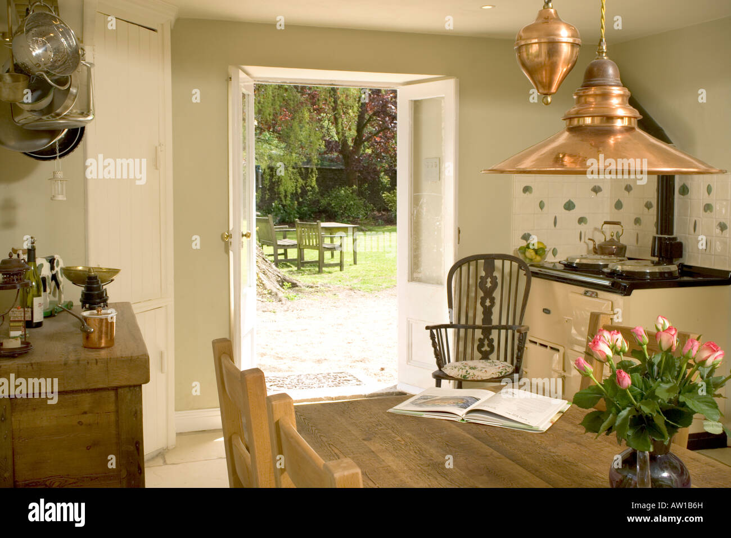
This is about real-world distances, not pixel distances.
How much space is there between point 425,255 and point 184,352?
5.85 feet

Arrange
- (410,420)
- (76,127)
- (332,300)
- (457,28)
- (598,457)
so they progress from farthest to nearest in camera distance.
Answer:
1. (332,300)
2. (457,28)
3. (76,127)
4. (410,420)
5. (598,457)

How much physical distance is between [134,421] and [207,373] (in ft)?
7.65

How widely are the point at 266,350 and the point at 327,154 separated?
14.7 feet

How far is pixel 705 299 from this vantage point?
414cm

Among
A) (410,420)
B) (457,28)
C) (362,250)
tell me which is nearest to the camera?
(410,420)

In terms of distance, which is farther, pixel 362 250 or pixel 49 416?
pixel 362 250

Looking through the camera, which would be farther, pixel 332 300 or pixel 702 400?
pixel 332 300

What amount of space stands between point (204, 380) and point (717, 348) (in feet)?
11.5

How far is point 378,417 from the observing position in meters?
2.23

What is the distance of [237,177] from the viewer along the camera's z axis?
14.5 feet

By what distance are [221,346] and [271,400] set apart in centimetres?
61

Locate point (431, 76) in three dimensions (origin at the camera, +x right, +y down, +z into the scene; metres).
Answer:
(0.44, -1.29, 4.88)

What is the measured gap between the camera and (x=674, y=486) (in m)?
1.53

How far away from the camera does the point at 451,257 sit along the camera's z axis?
16.2 feet

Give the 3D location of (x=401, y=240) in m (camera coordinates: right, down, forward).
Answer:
(0.26, -0.20, 5.21)

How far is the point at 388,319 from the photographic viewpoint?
848cm

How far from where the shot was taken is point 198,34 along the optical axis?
438 cm

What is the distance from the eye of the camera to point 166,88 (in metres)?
4.11

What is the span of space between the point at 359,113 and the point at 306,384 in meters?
5.80

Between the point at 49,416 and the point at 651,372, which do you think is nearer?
the point at 651,372

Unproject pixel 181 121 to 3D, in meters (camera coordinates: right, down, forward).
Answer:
(-1.11, -0.89, 4.38)

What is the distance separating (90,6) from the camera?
2.94 meters
